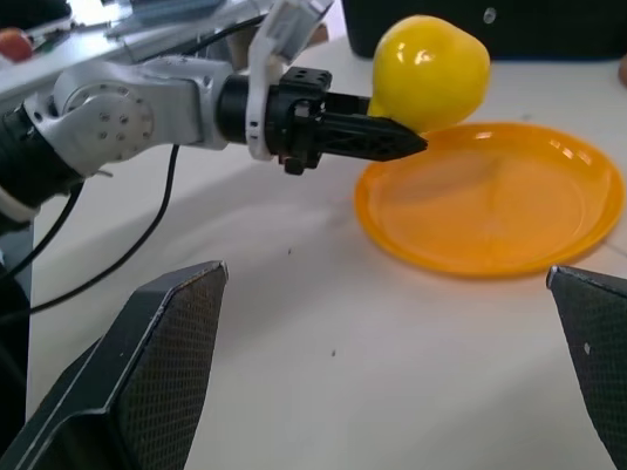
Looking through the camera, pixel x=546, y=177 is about 36 cm away.
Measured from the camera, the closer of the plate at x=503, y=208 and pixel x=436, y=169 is the plate at x=503, y=208.
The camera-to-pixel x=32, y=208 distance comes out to 32 cm.
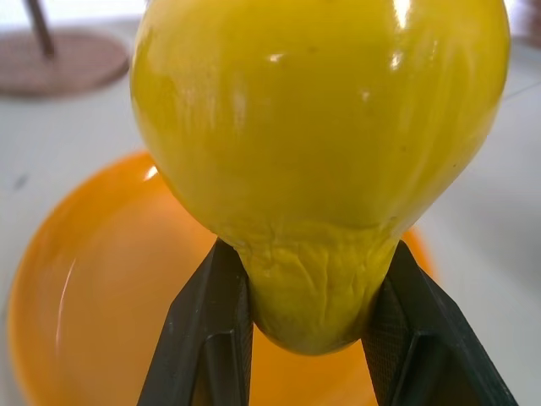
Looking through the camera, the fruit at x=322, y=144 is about 6 cm away.
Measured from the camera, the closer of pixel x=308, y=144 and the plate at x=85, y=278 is pixel x=308, y=144.
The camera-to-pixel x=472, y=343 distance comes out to 6 cm.
